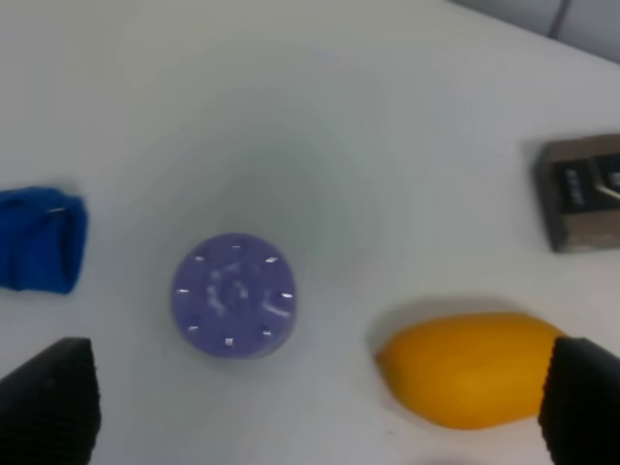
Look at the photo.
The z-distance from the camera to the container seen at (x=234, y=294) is 13.5 in.
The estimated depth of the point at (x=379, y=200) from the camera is 16.2 in.
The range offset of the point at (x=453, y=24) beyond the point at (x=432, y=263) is 2.4 in.
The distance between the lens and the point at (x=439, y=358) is 12.6 in.
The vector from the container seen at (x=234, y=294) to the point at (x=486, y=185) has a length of 7.6 in.
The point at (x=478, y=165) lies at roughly 16.4 in from the camera.
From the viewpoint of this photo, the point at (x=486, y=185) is 16.1 in away.
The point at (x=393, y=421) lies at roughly 14.2 in from the camera.
